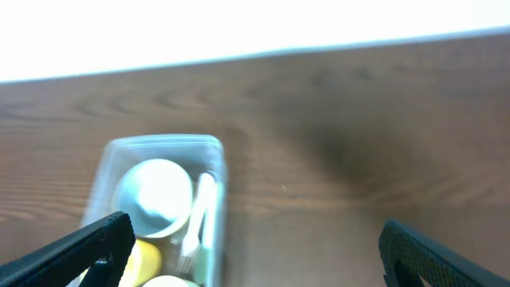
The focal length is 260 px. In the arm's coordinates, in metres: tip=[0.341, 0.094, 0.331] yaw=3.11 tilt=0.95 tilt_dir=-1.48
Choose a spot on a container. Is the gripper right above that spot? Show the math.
Container: pixel (194, 151)
Going straight down, the gripper lands at: (290, 274)
Error right in the picture ≈ -0.146 m
Error up in the picture ≈ 0.182 m
Picture right, in the arm's axes = (cos(yaw), sin(yaw)) = (cos(3.11), sin(3.11)) = (-1.000, 0.032)
Picture up, in the arm's axes = (-sin(yaw), cos(yaw)) = (-0.032, -1.000)
Move = error right · picture right + error up · picture up = -0.146 · (-1.000, 0.032) + 0.182 · (-0.032, -1.000) = (0.140, -0.187) m
Target = tip + move = (0.341, 0.094) + (0.140, -0.187) = (0.481, -0.093) m
Distance to move = √(0.140² + (-0.187)²) = 0.234 m
Lined up (within 0.02 m)? 0.234 ≥ 0.02, so no
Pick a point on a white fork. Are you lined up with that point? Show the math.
White fork: pixel (205, 186)
Going straight down, the gripper lands at: (290, 274)
Error right in the picture ≈ -0.134 m
Error up in the picture ≈ 0.134 m
Picture right, in the arm's axes = (cos(yaw), sin(yaw)) = (cos(3.11), sin(3.11)) = (-1.000, 0.032)
Picture up, in the arm's axes = (-sin(yaw), cos(yaw)) = (-0.032, -1.000)
Move = error right · picture right + error up · picture up = -0.134 · (-1.000, 0.032) + 0.134 · (-0.032, -1.000) = (0.130, -0.138) m
Target = tip + move = (0.341, 0.094) + (0.130, -0.138) = (0.471, -0.044) m
Distance to move = √(0.130² + (-0.138)²) = 0.190 m
Lined up (within 0.02 m)? 0.190 ≥ 0.02, so no
